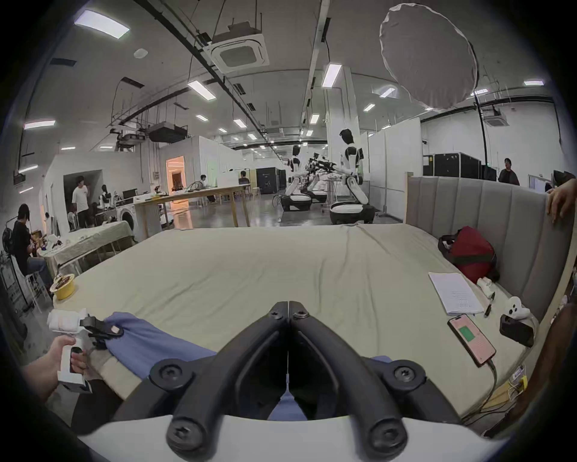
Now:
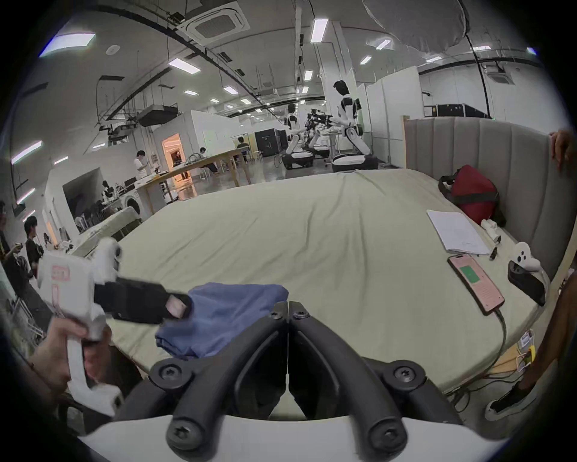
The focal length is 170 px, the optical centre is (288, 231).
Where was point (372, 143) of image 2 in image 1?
[369, 192]
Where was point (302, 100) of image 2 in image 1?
[305, 142]
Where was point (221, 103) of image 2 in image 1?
[229, 134]
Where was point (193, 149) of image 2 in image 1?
[194, 175]
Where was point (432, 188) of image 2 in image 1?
[432, 247]
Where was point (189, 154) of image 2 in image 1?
[191, 179]
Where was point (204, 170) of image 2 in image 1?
[202, 198]
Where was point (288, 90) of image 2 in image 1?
[293, 130]
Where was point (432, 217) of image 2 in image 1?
[433, 279]
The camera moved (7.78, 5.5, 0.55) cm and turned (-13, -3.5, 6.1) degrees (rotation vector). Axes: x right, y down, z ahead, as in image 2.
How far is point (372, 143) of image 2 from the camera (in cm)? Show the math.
Match in image 1: (369, 192)
Lens distortion: too large to triangulate
Depth by eye ≈ 331.2 cm
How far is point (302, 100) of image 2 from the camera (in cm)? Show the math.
Match in image 1: (305, 142)
Lens distortion: too large to triangulate
Depth by eye ≈ 644.5 cm
